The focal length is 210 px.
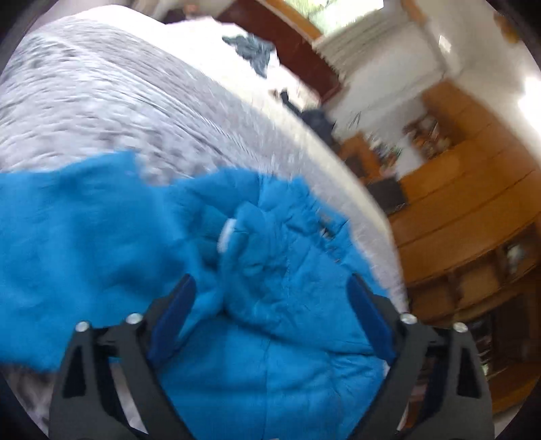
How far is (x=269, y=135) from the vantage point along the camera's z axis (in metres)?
0.42

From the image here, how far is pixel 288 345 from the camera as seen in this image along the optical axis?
0.20 metres

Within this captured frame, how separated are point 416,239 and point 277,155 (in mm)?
1688

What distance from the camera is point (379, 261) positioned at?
2.129 feet

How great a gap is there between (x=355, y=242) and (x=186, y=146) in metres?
0.47

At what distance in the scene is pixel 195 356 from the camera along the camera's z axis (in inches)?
5.09

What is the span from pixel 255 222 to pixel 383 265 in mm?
638

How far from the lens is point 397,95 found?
2116mm

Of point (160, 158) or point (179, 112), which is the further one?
point (179, 112)

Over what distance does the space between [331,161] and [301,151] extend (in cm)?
21.6

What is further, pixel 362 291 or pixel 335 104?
pixel 335 104

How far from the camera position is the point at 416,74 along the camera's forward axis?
1.76 meters

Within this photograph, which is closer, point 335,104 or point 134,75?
point 134,75

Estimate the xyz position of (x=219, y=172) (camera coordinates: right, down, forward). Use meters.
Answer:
(-0.060, -0.061, 0.239)

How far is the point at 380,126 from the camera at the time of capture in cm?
255.8

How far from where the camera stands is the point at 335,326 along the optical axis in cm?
25.9

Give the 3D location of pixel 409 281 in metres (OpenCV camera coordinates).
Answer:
(1.147, 0.481, 1.397)

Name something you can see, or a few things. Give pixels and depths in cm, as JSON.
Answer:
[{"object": "white inner label", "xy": [225, 234], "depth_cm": 20.0}]
